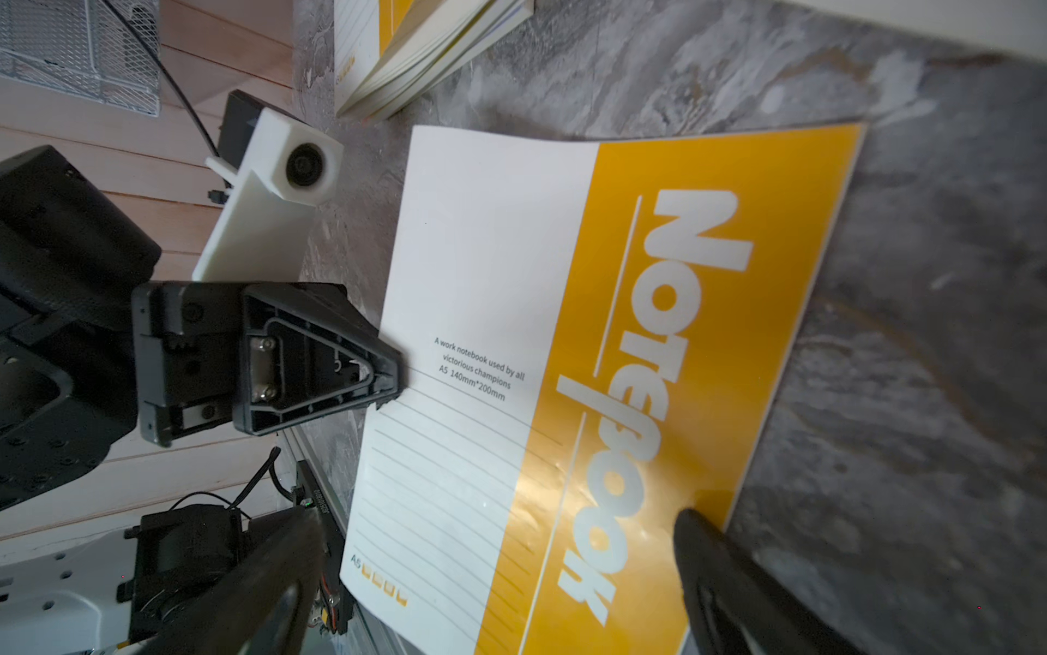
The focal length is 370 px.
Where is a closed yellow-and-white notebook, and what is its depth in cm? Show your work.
Location: (566, 339)
Edge pixels: (402, 350), (767, 409)
Span in the image = √((767 - 402)² + (409 - 350)²) = 370 px
Physical span ≈ 12.7 cm
Distance from the camera = focal length × physical span / span in the image = 370 × 12.7 / 370 = 12.7 cm
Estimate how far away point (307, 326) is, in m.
0.16
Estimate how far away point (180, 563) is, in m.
0.28
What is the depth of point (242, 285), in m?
0.16
